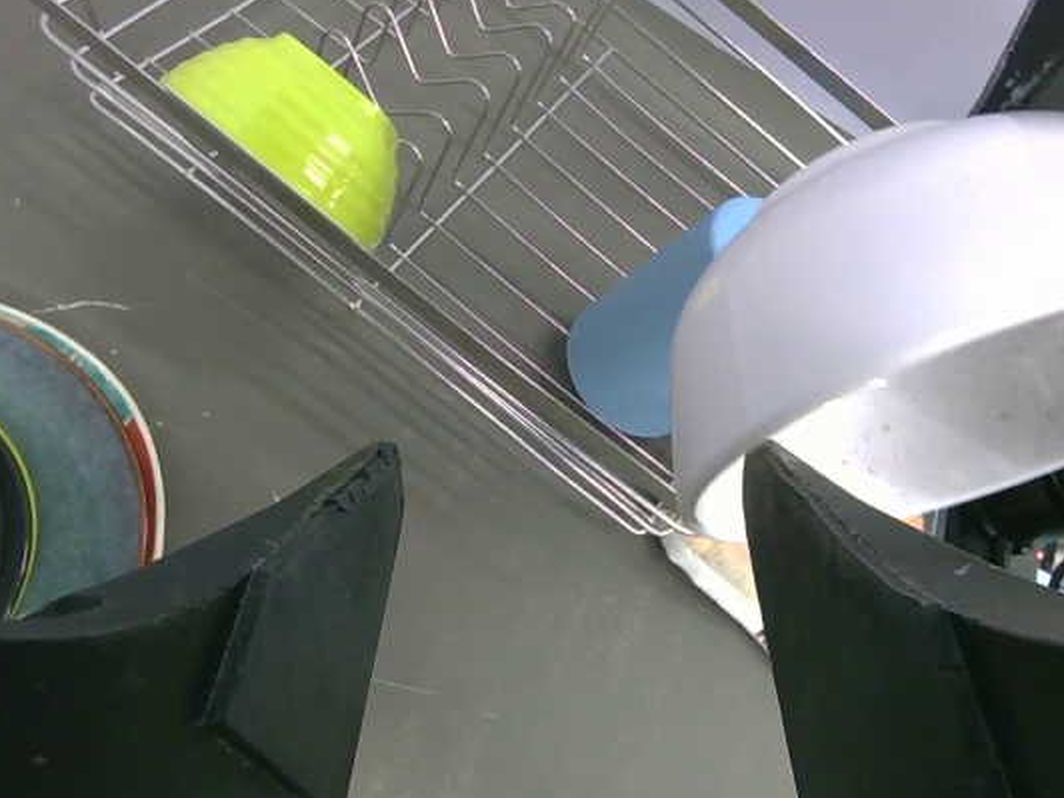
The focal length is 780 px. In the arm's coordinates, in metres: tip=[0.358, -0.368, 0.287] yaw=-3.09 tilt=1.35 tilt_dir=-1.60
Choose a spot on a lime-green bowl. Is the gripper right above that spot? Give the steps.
Lime-green bowl: at (263, 89)
Spot straight below the gripper: (388, 635)
Offset right in the image ≈ -0.086 m
Offset up in the image ≈ 0.170 m
Image right, in the arm's axes = (cos(yaw), sin(yaw)) = (cos(-3.09), sin(-3.09)) = (-0.999, -0.052)
Image up, in the arm's axes = (-sin(yaw), cos(yaw)) = (0.052, -0.999)
Move = offset right × image right + offset up × image up = -0.086 × (-0.999, -0.052) + 0.170 × (0.052, -0.999) = (0.095, -0.165) m
Target = tip + move = (0.358, -0.368) + (0.095, -0.165) = (0.453, -0.533) m
Distance to move = √(0.095² + (-0.165)²) = 0.190 m
Lined up (within 0.02 m)? 0.190 ≥ 0.02, so no
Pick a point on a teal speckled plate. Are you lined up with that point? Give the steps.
Teal speckled plate: at (59, 419)
Spot straight below the gripper: (388, 635)
Offset right in the image ≈ -0.150 m
Offset up in the image ≈ 0.072 m
Image right, in the arm's axes = (cos(yaw), sin(yaw)) = (cos(-3.09), sin(-3.09)) = (-0.999, -0.052)
Image up, in the arm's axes = (-sin(yaw), cos(yaw)) = (0.052, -0.999)
Move = offset right × image right + offset up × image up = -0.150 × (-0.999, -0.052) + 0.072 × (0.052, -0.999) = (0.154, -0.064) m
Target = tip + move = (0.358, -0.368) + (0.154, -0.064) = (0.512, -0.432) m
Distance to move = √(0.154² + (-0.064)²) = 0.167 m
Lined up (within 0.02 m)? 0.167 ≥ 0.02, so no
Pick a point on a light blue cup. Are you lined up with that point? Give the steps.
Light blue cup: at (623, 337)
Spot straight below the gripper: (388, 635)
Offset right in the image ≈ 0.091 m
Offset up in the image ≈ 0.137 m
Image right, in the arm's axes = (cos(yaw), sin(yaw)) = (cos(-3.09), sin(-3.09)) = (-0.999, -0.052)
Image up, in the arm's axes = (-sin(yaw), cos(yaw)) = (0.052, -0.999)
Move = offset right × image right + offset up × image up = 0.091 × (-0.999, -0.052) + 0.137 × (0.052, -0.999) = (-0.084, -0.142) m
Target = tip + move = (0.358, -0.368) + (-0.084, -0.142) = (0.274, -0.510) m
Distance to move = √((-0.084)² + (-0.142)²) = 0.165 m
Lined up (within 0.02 m)? 0.165 ≥ 0.02, so no
